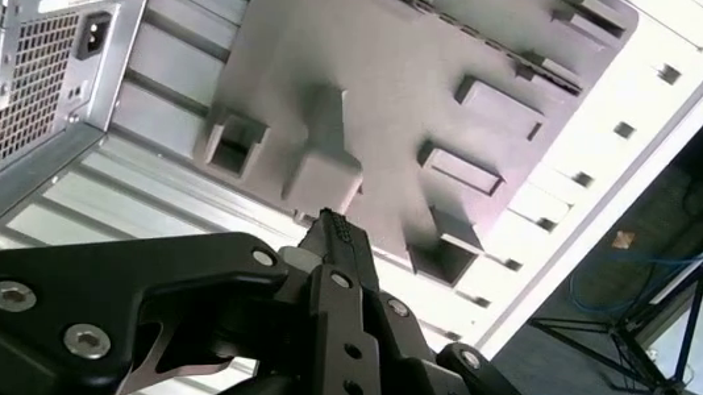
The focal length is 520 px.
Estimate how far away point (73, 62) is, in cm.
28.5
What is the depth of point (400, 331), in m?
0.12
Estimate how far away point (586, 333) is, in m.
1.38
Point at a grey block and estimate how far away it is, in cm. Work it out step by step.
Pixel: (482, 99)
Endpoints: (460, 88), (539, 130)
Apparent size = √((539 − 460)² + (130 − 88)²) = 89 px
True size ≈ 5.9 cm
Distance from the camera = focal length × true size / apparent size = 520 × 5.9 / 89 = 34.5 cm
